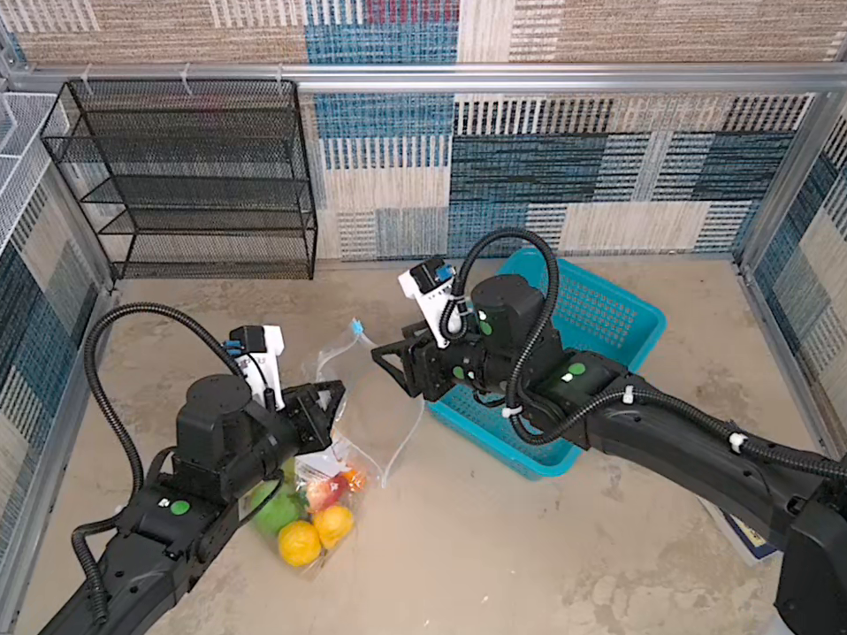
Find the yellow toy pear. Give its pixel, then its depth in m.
(300, 539), 0.853 m
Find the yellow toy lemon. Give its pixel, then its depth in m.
(335, 524), 0.877 m
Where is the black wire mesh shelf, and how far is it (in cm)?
(186, 179), 112.4 cm
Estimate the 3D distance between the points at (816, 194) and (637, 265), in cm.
29.7
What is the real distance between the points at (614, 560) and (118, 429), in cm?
63.9
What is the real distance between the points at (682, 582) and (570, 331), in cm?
41.9
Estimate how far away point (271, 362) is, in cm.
69.5
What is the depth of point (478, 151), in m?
1.095
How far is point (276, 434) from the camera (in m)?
0.669
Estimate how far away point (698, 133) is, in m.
1.073
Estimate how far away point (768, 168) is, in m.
1.120
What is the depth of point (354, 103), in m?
1.019
